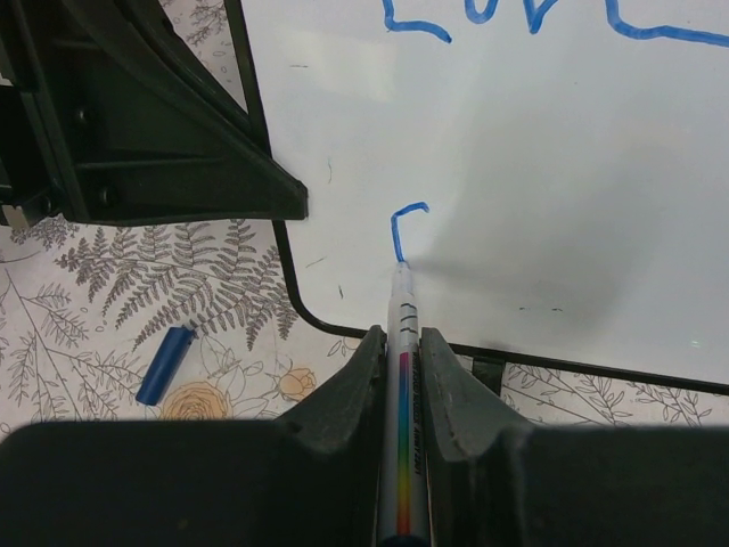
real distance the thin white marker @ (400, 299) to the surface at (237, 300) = 5 inches
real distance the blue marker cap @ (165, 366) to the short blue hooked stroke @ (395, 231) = 6 inches
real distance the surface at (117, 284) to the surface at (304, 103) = 7 inches
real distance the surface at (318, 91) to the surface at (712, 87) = 5 inches
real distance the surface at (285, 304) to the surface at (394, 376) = 6 inches
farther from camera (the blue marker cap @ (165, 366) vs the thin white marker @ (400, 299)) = The blue marker cap
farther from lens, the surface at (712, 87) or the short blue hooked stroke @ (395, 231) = The short blue hooked stroke @ (395, 231)
